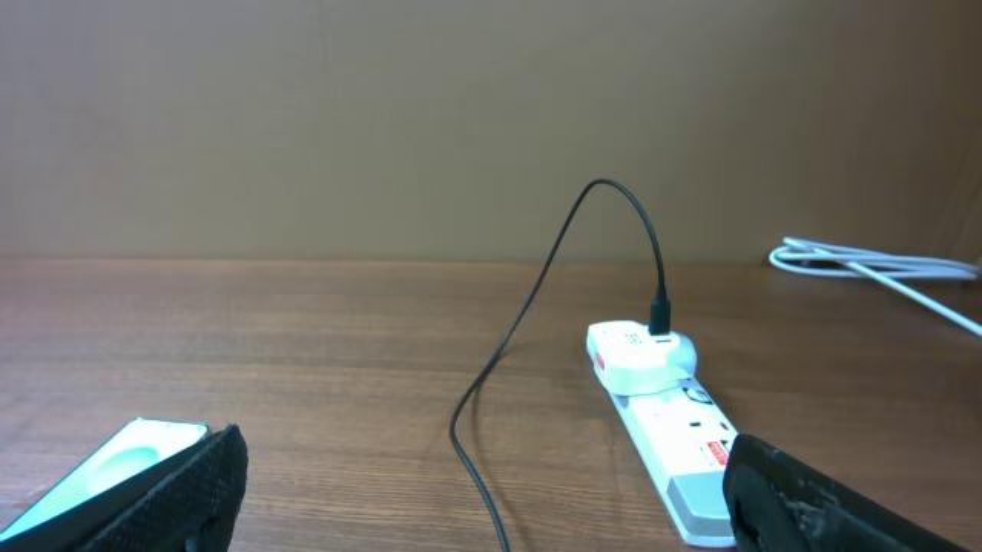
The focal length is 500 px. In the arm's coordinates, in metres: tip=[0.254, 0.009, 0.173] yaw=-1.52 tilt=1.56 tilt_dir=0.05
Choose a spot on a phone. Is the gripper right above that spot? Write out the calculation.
Phone: pixel (148, 442)
Going straight down, the gripper lands: below the image
Offset right in the image ≈ -0.243 m
Offset up in the image ≈ 0.194 m
Image right, in the arm's axes = (cos(yaw), sin(yaw)) = (cos(-1.52), sin(-1.52)) = (0.051, -0.999)
Image up, in the arm's axes = (-sin(yaw), cos(yaw)) = (0.999, 0.051)
Move = offset right × image right + offset up × image up = -0.243 × (0.051, -0.999) + 0.194 × (0.999, 0.051) = (0.181, 0.253) m
Goal = tip + move = (0.254, 0.009) + (0.181, 0.253) = (0.435, 0.262) m
Distance to move = √(0.181² + 0.253²) = 0.311 m
Lined up (within 0.02 m)? 0.311 ≥ 0.02, so no
